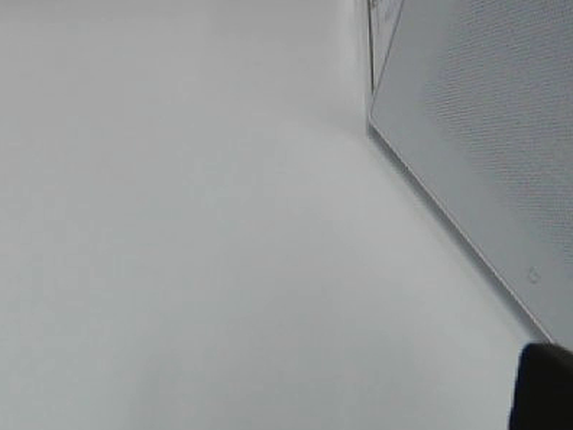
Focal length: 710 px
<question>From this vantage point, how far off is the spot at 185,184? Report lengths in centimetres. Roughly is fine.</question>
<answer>Around 48 centimetres</answer>
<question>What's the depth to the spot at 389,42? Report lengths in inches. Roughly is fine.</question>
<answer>Around 19 inches</answer>
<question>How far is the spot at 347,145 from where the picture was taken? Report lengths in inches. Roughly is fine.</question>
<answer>Around 21 inches</answer>
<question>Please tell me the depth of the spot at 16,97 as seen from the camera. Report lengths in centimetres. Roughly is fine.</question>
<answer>Around 53 centimetres</answer>
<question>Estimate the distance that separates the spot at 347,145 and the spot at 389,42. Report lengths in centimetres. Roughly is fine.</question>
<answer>Around 8 centimetres</answer>
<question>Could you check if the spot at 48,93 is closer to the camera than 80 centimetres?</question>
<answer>Yep</answer>
